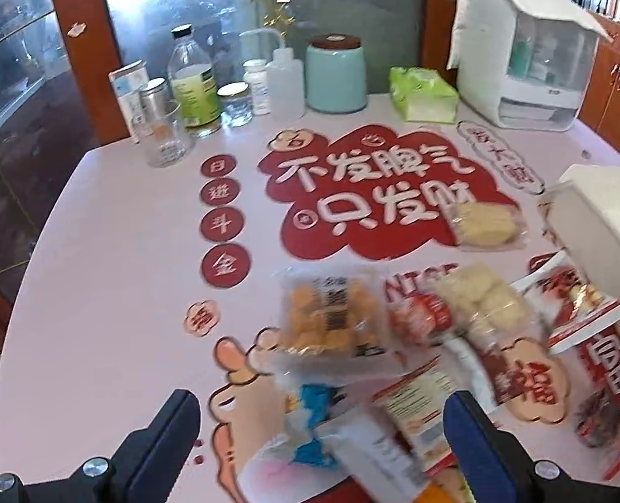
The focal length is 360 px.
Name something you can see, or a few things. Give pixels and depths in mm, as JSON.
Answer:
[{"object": "teal canister", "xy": [336, 75], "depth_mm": 550}, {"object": "pink table", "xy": [116, 278], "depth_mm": 368}]

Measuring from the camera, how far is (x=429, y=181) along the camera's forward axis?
0.460m

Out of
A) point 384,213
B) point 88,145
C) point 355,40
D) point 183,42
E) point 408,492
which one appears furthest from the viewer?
point 88,145

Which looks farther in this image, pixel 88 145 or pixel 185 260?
pixel 88 145

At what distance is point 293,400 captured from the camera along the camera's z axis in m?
0.243

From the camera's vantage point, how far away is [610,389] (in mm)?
242

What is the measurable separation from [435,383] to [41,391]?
378mm

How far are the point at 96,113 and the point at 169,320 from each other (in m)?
0.494

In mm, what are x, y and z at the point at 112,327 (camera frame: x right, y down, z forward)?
(-205, 72, 323)

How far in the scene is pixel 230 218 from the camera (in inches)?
16.56

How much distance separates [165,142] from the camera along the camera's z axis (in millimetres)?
529

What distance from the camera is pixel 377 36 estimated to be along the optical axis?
24.65 inches

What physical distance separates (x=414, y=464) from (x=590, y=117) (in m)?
2.410

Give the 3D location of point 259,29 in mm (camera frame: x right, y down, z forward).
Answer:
(-93, -411, 562)

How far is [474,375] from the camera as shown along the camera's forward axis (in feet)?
0.843

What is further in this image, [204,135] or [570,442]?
[204,135]

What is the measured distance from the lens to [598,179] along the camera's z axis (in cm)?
36.1

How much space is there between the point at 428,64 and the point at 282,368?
0.693 m
